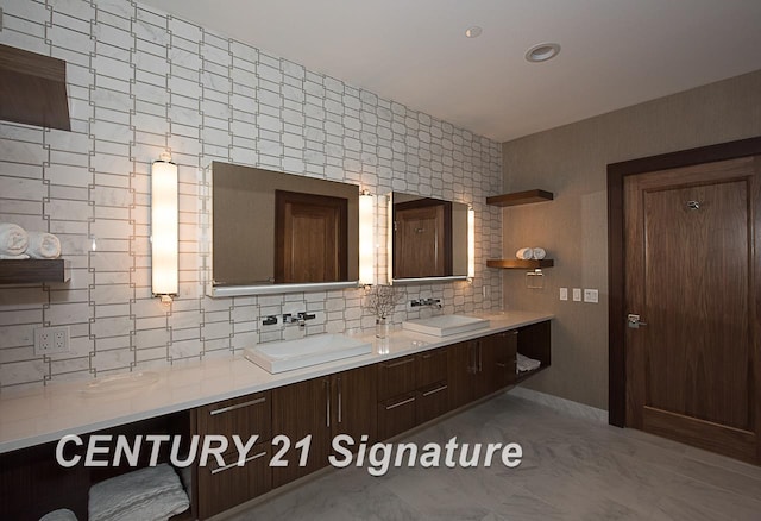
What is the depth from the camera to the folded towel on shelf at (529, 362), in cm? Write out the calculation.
Edge pixels: (516, 363), (541, 363)
Physical size across the line of sight ≈ 23.7 cm
Size in pixels = 541 - 516 = 25 px
Focal length ≈ 370 px
Distance = focal length × physical size / size in pixels = 370 × 23.7 / 25 = 350.8 cm
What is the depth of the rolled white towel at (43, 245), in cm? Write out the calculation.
Edge pixels: (27, 245), (61, 245)
Physical size across the line of sight ≈ 12.3 cm
Size in pixels = 61 - 27 = 34 px
Distance = focal length × physical size / size in pixels = 370 × 12.3 / 34 = 133.9 cm
